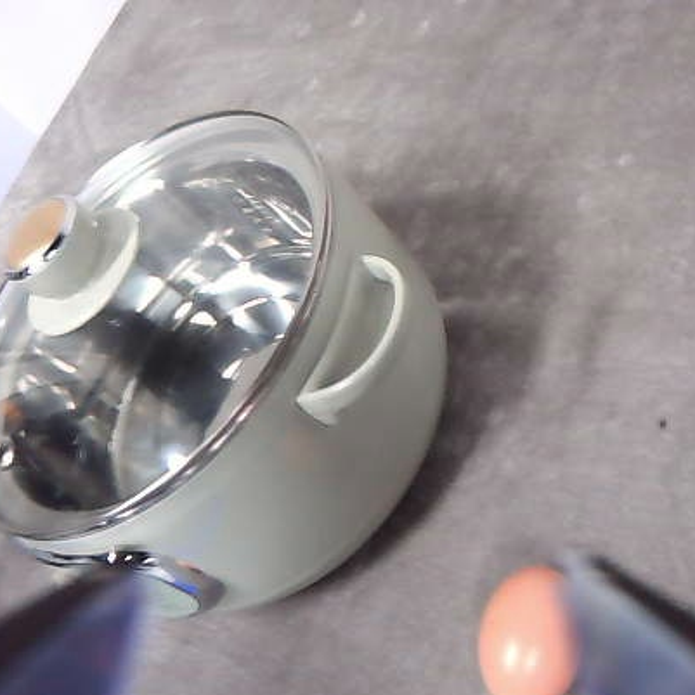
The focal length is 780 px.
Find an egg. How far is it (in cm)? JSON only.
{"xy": [531, 636], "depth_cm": 31.3}
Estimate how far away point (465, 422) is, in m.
0.417
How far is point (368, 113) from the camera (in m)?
0.587
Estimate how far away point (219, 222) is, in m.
0.444
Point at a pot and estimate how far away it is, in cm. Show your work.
Position in the image: (359, 416)
Opposite edges: (4, 271), (423, 455)
Span in pixels = sqrt((423 - 4)^2 + (455 - 271)^2) = 458 px
True span ≈ 21.0 cm
Distance from the camera = focal length * true span / span in pixels = 780 * 21.0 / 458 = 35.8 cm
